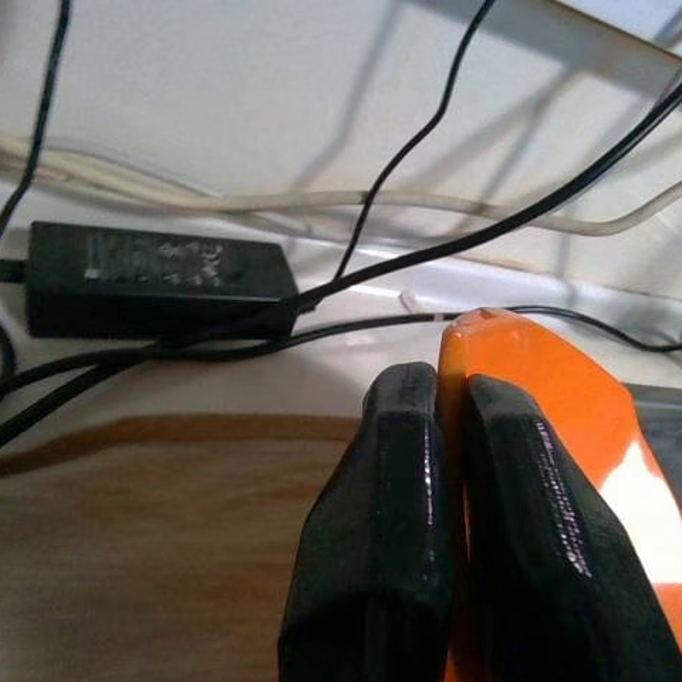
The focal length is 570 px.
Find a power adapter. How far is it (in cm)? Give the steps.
Location: (148, 279)
Edges: (24, 279), (295, 289)
Apparent size = √((295 − 24)² + (289 − 279)²) = 271 px
True size ≈ 12.9 cm
Distance = focal length × true size ÷ apparent size = 570 × 12.9 ÷ 271 = 27.1 cm
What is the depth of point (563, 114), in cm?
35.2
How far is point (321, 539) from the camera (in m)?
0.064
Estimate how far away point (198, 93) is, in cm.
28.9
